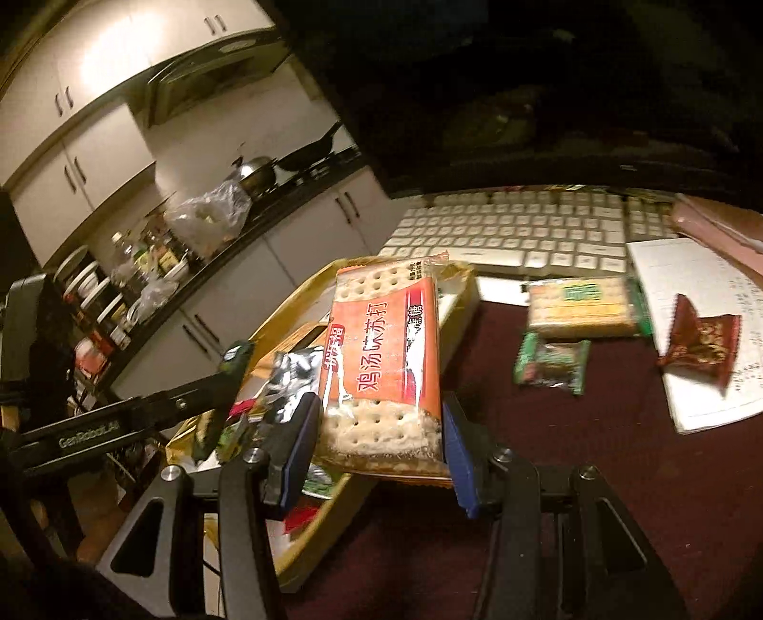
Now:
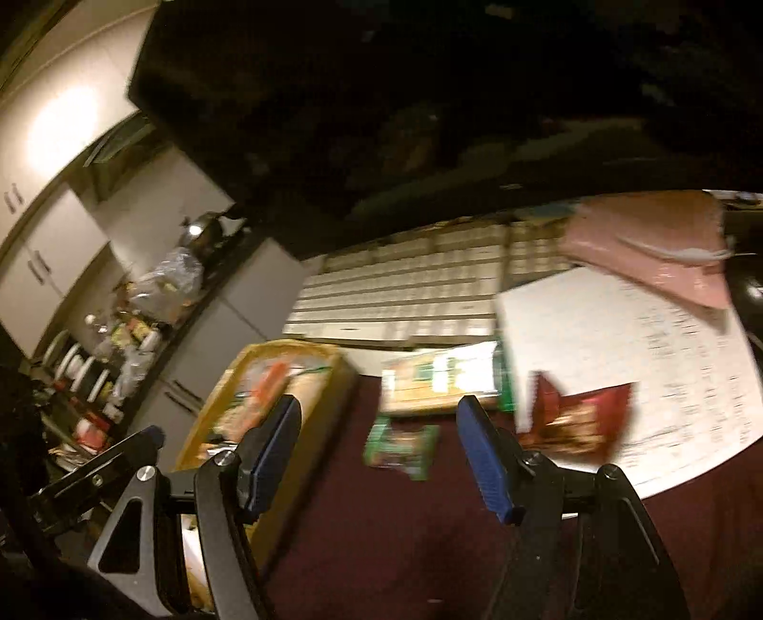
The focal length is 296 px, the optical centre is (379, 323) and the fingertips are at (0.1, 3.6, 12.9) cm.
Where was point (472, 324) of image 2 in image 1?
[608, 262]
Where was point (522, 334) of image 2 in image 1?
[653, 275]
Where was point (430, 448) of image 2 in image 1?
[584, 361]
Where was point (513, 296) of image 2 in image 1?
[640, 247]
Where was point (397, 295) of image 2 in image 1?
[524, 232]
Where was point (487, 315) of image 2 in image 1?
[620, 257]
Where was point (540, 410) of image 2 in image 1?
[688, 324]
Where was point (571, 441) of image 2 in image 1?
[709, 353]
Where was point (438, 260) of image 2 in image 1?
[563, 210]
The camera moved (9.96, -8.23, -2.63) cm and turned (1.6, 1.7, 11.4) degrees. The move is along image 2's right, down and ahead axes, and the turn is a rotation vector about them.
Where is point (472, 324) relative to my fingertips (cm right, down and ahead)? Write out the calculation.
Match in image 1: (608, 262)
Lens distortion: too large to triangulate
Depth by eye ≈ 22.2 cm
Right of the camera ≈ 7.3 cm
Down from the camera ≈ 0.1 cm
Offset = (right, down, depth) − fingertips = (7.3, 0.1, 22.2) − (0.1, 3.6, 12.9) = (7.2, -3.5, 9.3) cm
Would the fingertips close on that exact spot? no
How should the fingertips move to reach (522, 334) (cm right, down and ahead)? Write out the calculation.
Match in image 1: (653, 275)
Lens distortion: too large to triangulate
Depth by eye ≈ 18.8 cm
Right of the camera ≈ 10.0 cm
Down from the camera ≈ 0.8 cm
Offset = (right, down, depth) − fingertips = (10.0, 0.8, 18.8) − (0.1, 3.6, 12.9) = (9.9, -2.8, 5.9) cm
Would the fingertips close on that exact spot? no
